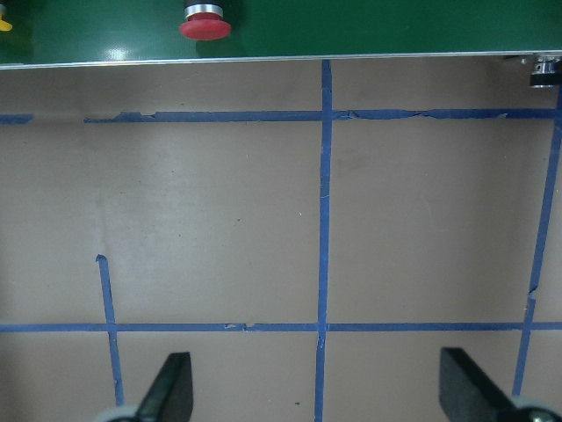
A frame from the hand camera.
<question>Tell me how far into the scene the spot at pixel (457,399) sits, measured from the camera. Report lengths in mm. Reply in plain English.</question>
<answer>The spot at pixel (457,399) appears at a camera distance of 130 mm.</answer>
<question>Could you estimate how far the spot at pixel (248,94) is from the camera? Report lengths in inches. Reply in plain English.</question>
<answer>From where the picture was taken, the spot at pixel (248,94) is about 16.2 in away.</answer>
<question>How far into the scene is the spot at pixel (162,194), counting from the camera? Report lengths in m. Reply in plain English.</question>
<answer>Measured from the camera, the spot at pixel (162,194) is 0.437 m away.</answer>
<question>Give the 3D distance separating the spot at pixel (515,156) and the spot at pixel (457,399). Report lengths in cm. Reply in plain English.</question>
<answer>The direct distance between the spot at pixel (515,156) and the spot at pixel (457,399) works out to 36.8 cm.</answer>
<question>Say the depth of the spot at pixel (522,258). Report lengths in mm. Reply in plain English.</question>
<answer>The spot at pixel (522,258) is at a depth of 452 mm.</answer>
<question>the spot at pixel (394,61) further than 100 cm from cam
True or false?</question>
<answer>false</answer>
